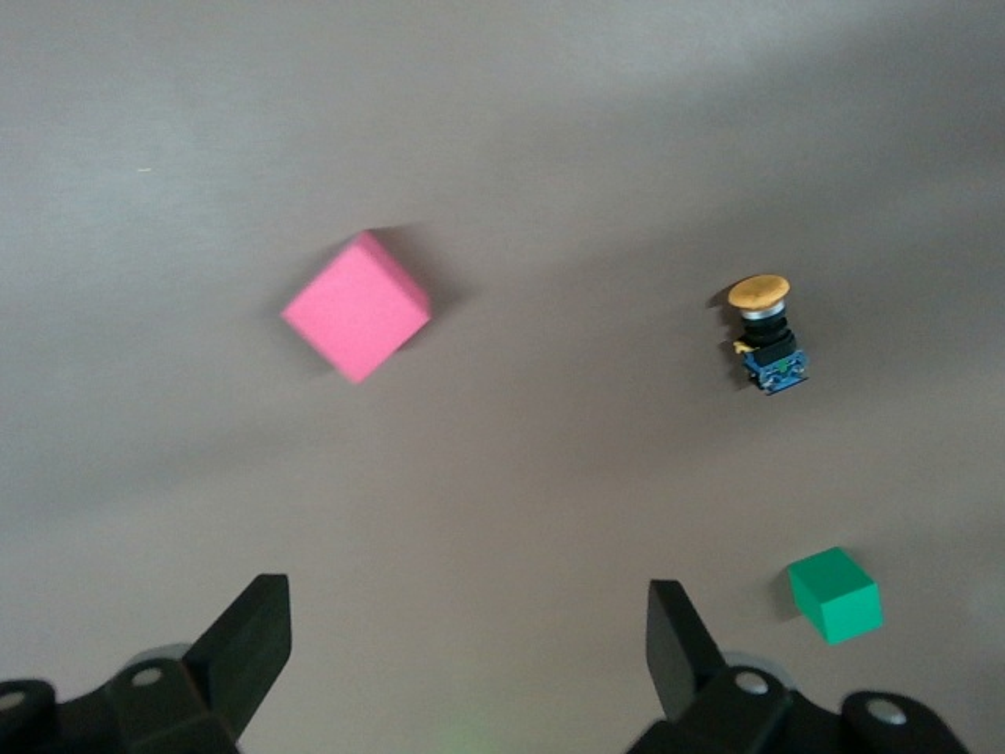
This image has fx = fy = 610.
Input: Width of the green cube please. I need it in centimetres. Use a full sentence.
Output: The real-world width of the green cube is close to 7 cm.
